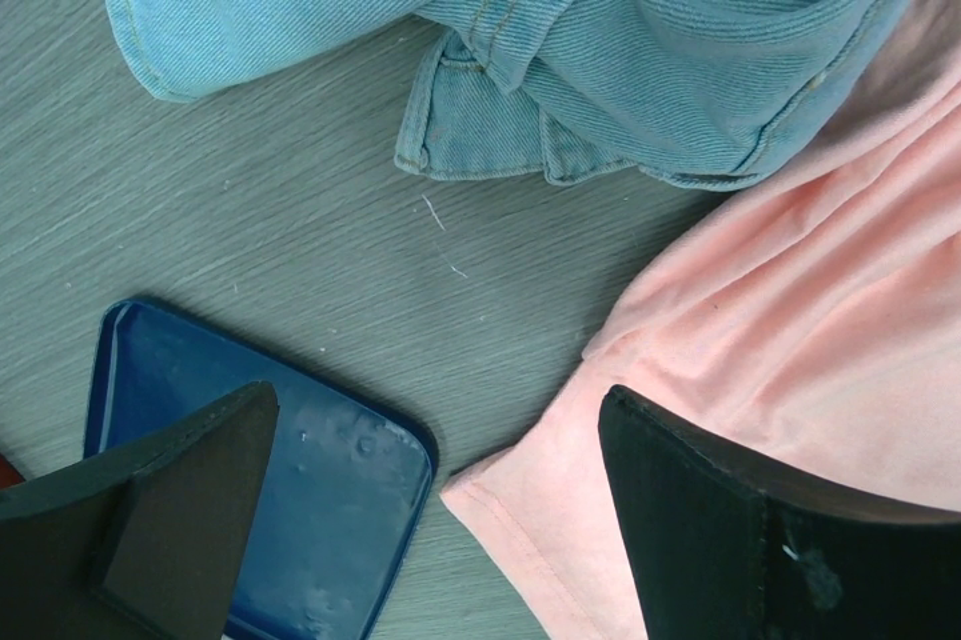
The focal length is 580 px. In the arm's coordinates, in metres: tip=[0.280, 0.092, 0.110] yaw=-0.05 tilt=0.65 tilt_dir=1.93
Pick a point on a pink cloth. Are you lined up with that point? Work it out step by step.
Pink cloth: pixel (814, 327)
Going straight down, the gripper lands at: (505, 305)
Offset right in the picture ~ 0.114 m
Offset up in the picture ~ 0.002 m
Picture right, in the arm's axes = (cos(yaw), sin(yaw)) = (cos(-0.05), sin(-0.05)) = (0.999, -0.050)
Picture up, in the arm's axes = (-sin(yaw), cos(yaw)) = (0.050, 0.999)
Move = offset right * picture right + offset up * picture up = 0.114 * (0.999, -0.050) + 0.002 * (0.050, 0.999) = (0.114, -0.004) m
New position = tip + move = (0.280, 0.092) + (0.114, -0.004) = (0.394, 0.088) m
Distance to move = sqrt(0.114**2 + (-0.004)**2) = 0.114 m
Lined up (within 0.02 m)? 0.114 >= 0.02, so no
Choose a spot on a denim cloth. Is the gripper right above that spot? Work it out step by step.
Denim cloth: pixel (661, 67)
Going straight down, the gripper lands at: (505, 305)
Offset right in the picture ~ 0.050 m
Offset up in the picture ~ 0.082 m
Picture right, in the arm's axes = (cos(yaw), sin(yaw)) = (cos(-0.05), sin(-0.05)) = (0.999, -0.050)
Picture up, in the arm's axes = (-sin(yaw), cos(yaw)) = (0.050, 0.999)
Move = offset right * picture right + offset up * picture up = 0.050 * (0.999, -0.050) + 0.082 * (0.050, 0.999) = (0.054, 0.079) m
New position = tip + move = (0.280, 0.092) + (0.054, 0.079) = (0.334, 0.171) m
Distance to move = sqrt(0.054**2 + 0.079**2) = 0.096 m
Lined up (within 0.02 m)? 0.096 >= 0.02, so no
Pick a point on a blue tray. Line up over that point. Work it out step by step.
Blue tray: pixel (350, 470)
Going straight down, the gripper lands at: (505, 305)
Offset right in the picture ~ -0.076 m
Offset up in the picture ~ -0.091 m
Picture right, in the arm's axes = (cos(yaw), sin(yaw)) = (cos(-0.05), sin(-0.05)) = (0.999, -0.050)
Picture up, in the arm's axes = (-sin(yaw), cos(yaw)) = (0.050, 0.999)
Move = offset right * picture right + offset up * picture up = -0.076 * (0.999, -0.050) + (-0.091) * (0.050, 0.999) = (-0.080, -0.087) m
New position = tip + move = (0.280, 0.092) + (-0.080, -0.087) = (0.200, 0.005) m
Distance to move = sqrt((-0.080)**2 + (-0.087)**2) = 0.118 m
Lined up already (within 0.02 m)? 0.118 >= 0.02, so no
